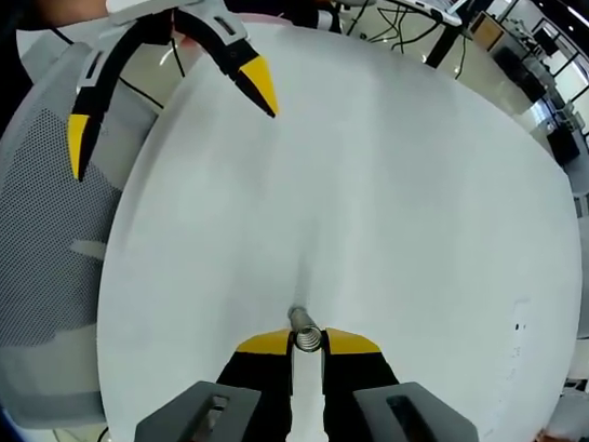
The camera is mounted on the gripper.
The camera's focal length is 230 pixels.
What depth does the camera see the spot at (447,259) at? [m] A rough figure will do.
Roughly 0.22 m.
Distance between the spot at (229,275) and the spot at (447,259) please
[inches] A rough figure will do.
Roughly 9 in.
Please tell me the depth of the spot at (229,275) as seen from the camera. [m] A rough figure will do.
Roughly 0.20 m.
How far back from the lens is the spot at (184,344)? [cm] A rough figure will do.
Roughly 17 cm.
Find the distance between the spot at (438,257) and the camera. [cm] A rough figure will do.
Roughly 22 cm.
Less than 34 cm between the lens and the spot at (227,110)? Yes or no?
Yes.
